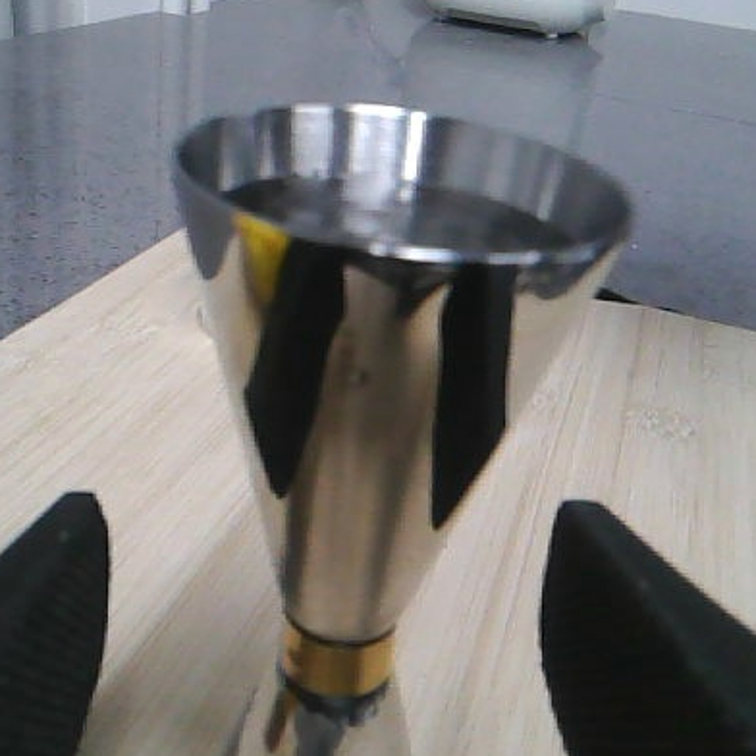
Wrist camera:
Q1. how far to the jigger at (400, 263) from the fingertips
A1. I estimate 5.3cm.

